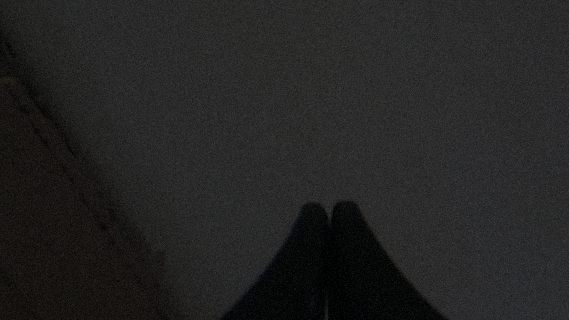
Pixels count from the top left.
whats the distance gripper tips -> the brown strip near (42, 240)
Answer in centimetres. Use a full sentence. Distance from the claw tips to the brown strip near (42, 240) is estimated at 17.9 cm.
